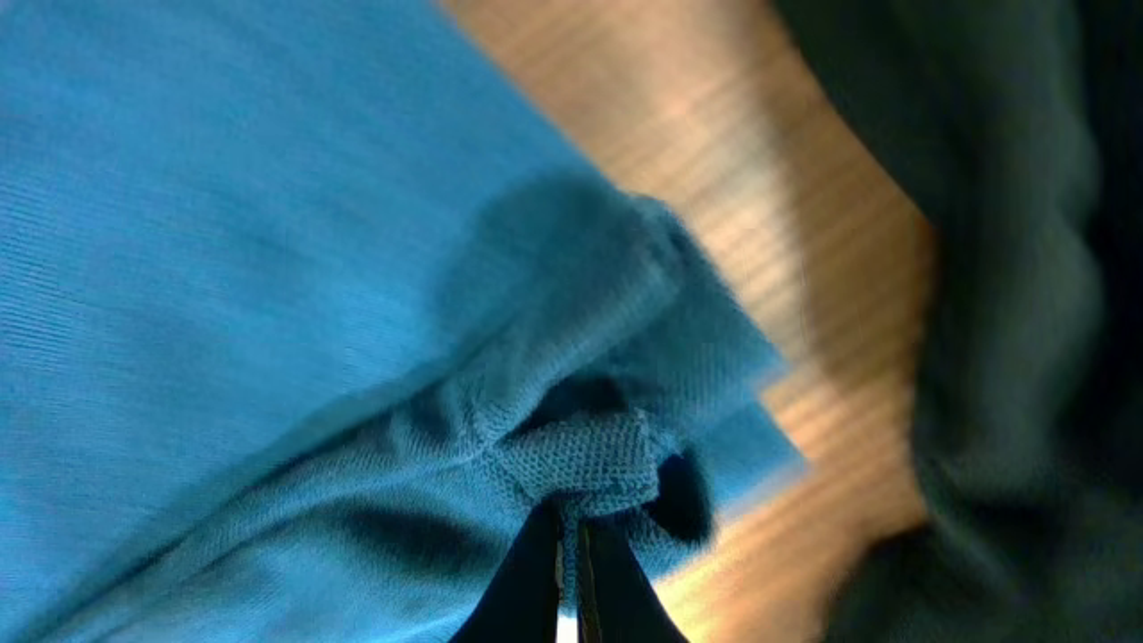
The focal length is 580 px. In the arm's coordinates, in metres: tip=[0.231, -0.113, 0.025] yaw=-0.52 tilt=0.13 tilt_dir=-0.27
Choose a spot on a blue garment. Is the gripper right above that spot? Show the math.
Blue garment: at (331, 267)
Where the gripper would land: (559, 500)
Gap right in the image ≈ -0.040 m
Gap up in the image ≈ 0.035 m
Image right, in the arm's axes = (cos(yaw), sin(yaw)) = (cos(-0.52), sin(-0.52)) = (0.868, -0.497)
Image up, in the arm's axes = (-sin(yaw), cos(yaw)) = (0.497, 0.868)
Move = gap right · image right + gap up · image up = -0.040 · (0.868, -0.497) + 0.035 · (0.497, 0.868) = (-0.017, 0.050) m
Goal = tip + move = (0.231, -0.113) + (-0.017, 0.050) = (0.214, -0.063) m
Distance to move = √((-0.017)² + 0.050²) = 0.053 m
Lined up (within 0.02 m)? 0.053 ≥ 0.02, so no
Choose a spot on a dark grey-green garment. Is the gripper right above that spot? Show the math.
Dark grey-green garment: at (986, 90)
Where the gripper would land: (559, 500)
Gap right in the image ≈ 0.061 m
Gap up in the image ≈ 0.067 m
Image right, in the arm's axes = (cos(yaw), sin(yaw)) = (cos(-0.52), sin(-0.52)) = (0.868, -0.497)
Image up, in the arm's axes = (-sin(yaw), cos(yaw)) = (0.497, 0.868)
Move = gap right · image right + gap up · image up = 0.061 · (0.868, -0.497) + 0.067 · (0.497, 0.868) = (0.086, 0.028) m
Goal = tip + move = (0.231, -0.113) + (0.086, 0.028) = (0.317, -0.085) m
Distance to move = √(0.086² + 0.028²) = 0.090 m
Lined up (within 0.02 m)? 0.090 ≥ 0.02, so no
